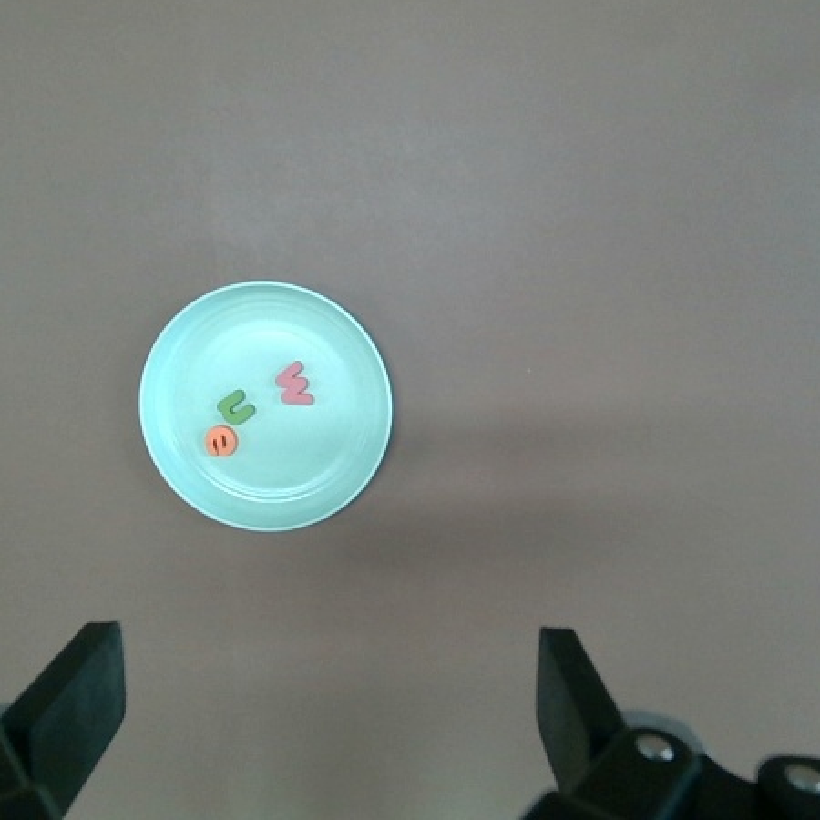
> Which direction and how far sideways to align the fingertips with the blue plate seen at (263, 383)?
8.2 cm left or so.
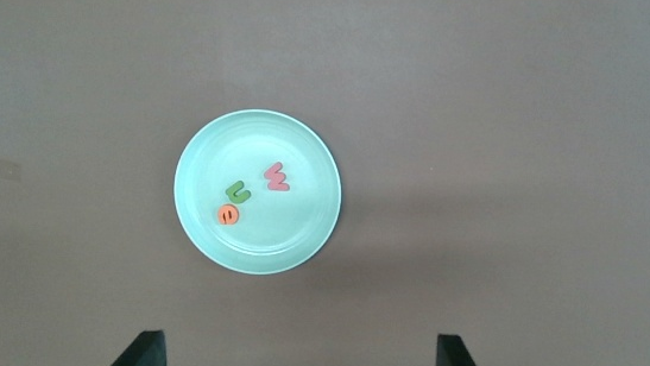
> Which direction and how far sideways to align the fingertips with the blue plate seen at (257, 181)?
8.1 cm left or so.
